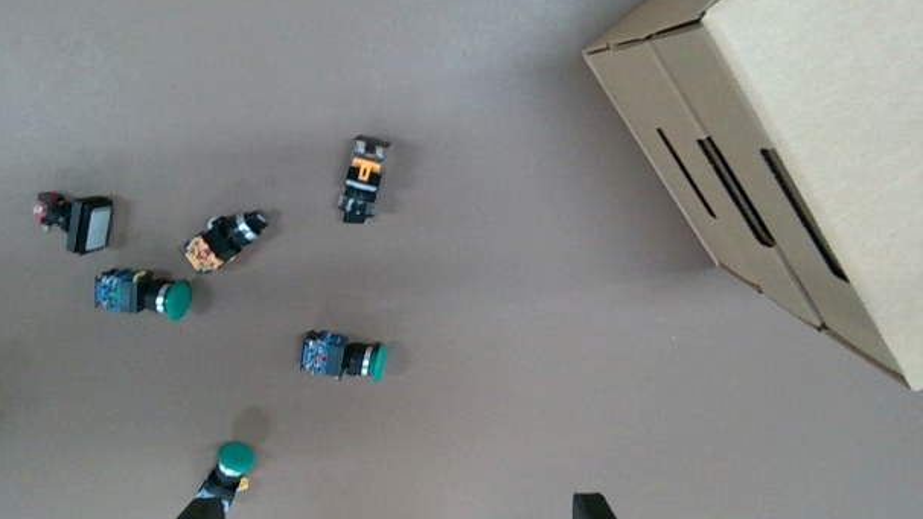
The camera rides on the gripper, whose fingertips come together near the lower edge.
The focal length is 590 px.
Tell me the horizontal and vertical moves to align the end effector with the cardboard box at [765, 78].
6.5 inches right, 5.7 inches up.

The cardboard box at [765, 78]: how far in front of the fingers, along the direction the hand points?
Roughly 5.0 inches.

